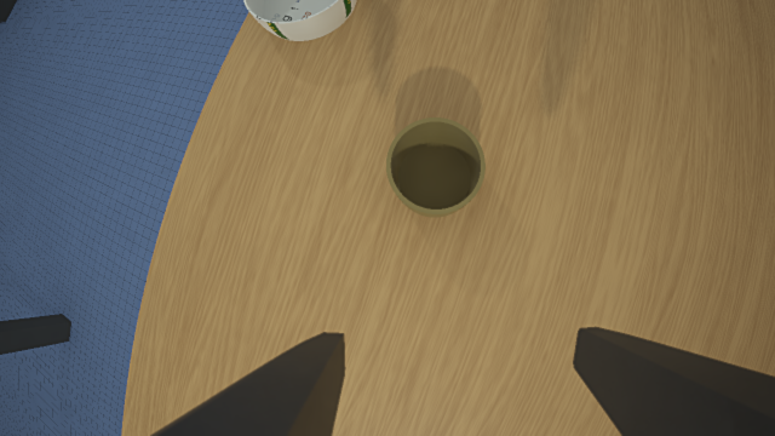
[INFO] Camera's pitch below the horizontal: 82°
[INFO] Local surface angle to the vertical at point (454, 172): 90°
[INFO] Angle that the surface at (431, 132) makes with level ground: 87°
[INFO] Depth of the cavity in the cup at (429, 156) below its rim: 4 cm
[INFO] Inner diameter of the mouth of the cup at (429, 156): 5 cm
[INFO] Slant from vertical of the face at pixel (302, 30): 6°
